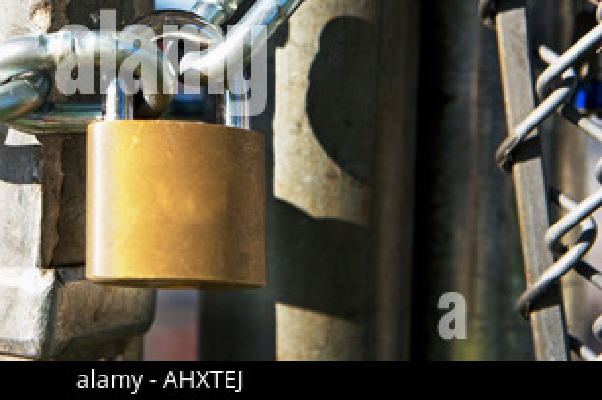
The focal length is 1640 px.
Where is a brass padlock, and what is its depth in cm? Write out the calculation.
Location: (175, 202)
Edges: (89, 177), (263, 230)
Apparent size = sqrt((263 - 89)^2 + (230 - 177)^2) = 182 px
Real size ≈ 5.2 cm
Distance = focal length * real size / apparent size = 1640 * 5.2 / 182 = 46.9 cm
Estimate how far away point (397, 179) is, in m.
0.543
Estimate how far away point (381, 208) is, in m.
0.538
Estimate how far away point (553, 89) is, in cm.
52.4
